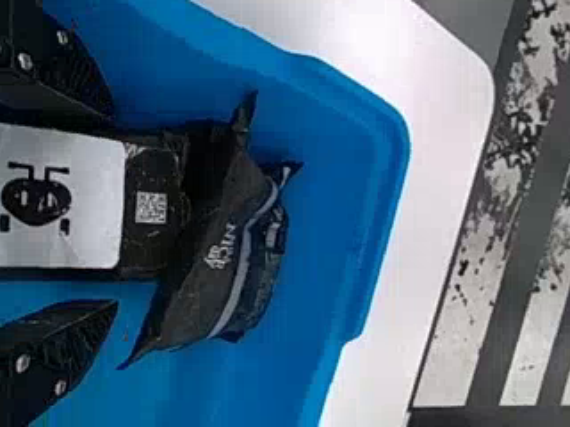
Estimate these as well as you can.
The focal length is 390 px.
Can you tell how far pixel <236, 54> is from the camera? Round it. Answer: 15 cm.
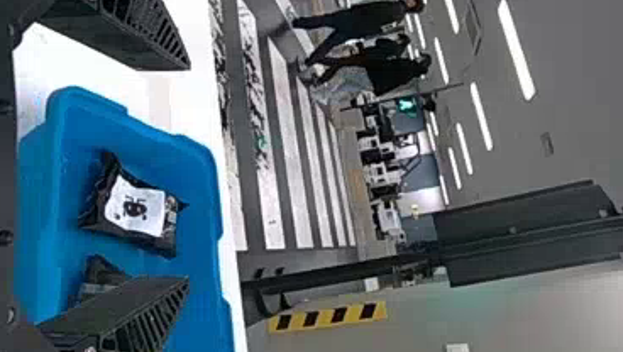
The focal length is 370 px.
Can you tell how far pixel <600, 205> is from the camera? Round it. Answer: 148 cm.
